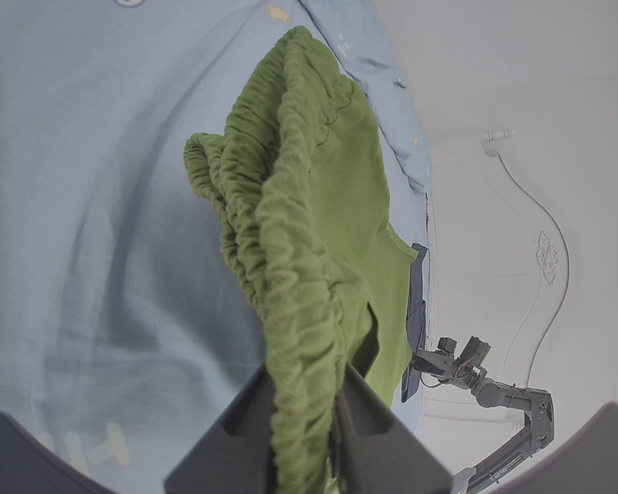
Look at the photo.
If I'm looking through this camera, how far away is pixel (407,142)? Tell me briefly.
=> Pixel (407,142) is at a depth of 0.550 metres.
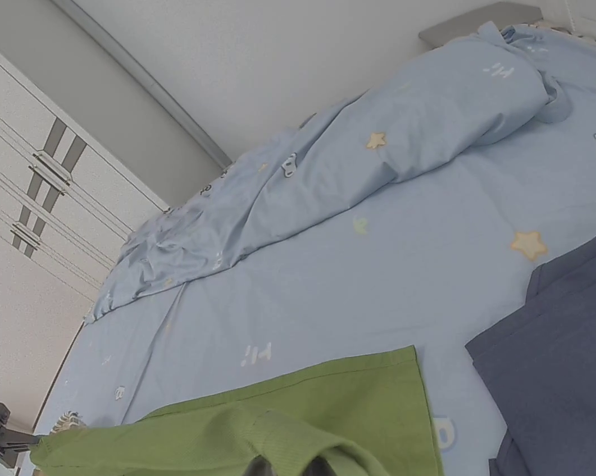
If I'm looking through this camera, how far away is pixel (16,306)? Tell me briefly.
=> Pixel (16,306) is at a depth of 1.991 metres.
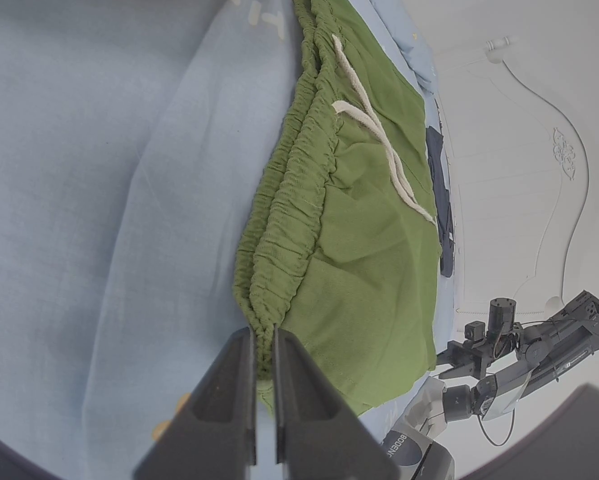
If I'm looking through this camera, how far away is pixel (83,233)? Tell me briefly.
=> Pixel (83,233) is at a depth of 0.057 metres.
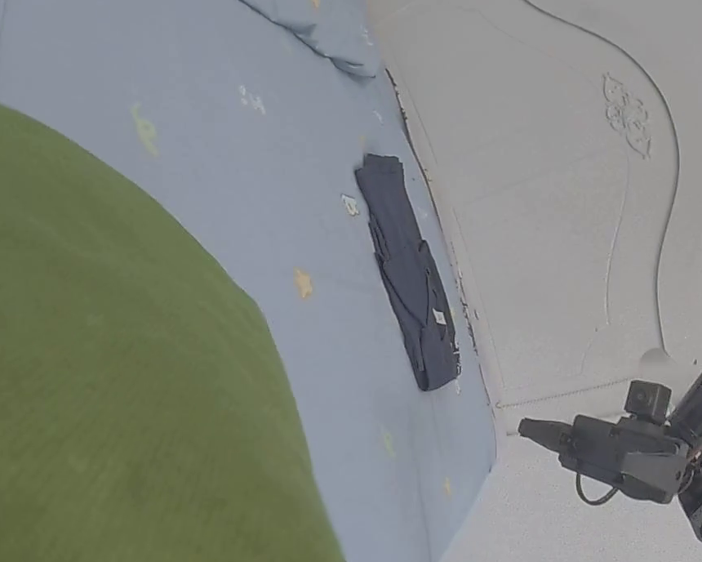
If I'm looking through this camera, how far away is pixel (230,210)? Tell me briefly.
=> Pixel (230,210) is at a depth of 0.396 metres.
